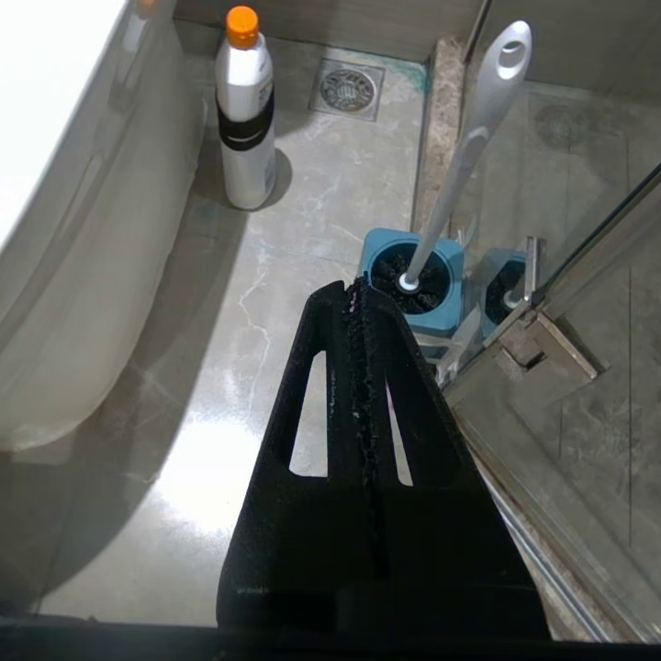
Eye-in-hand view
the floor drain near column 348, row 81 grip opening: 99 millimeters
